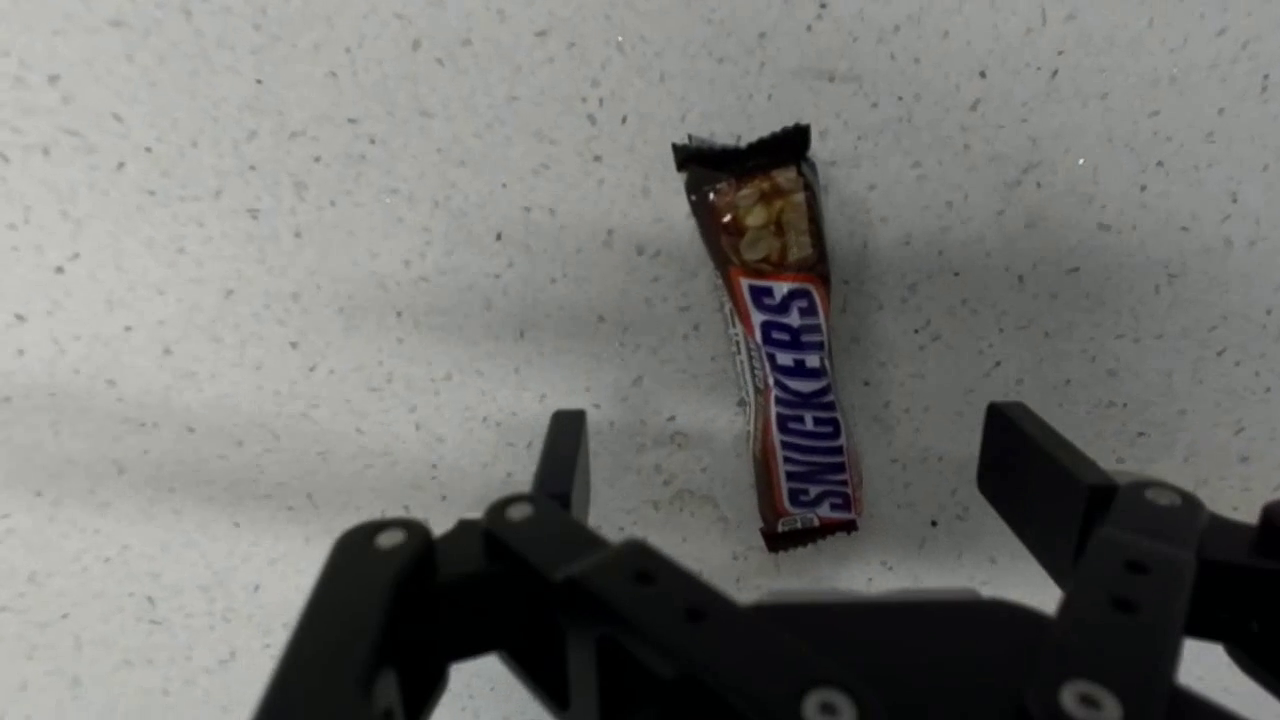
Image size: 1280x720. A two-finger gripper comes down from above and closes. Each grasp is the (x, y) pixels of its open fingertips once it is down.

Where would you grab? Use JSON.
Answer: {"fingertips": [[702, 363], [860, 325]]}

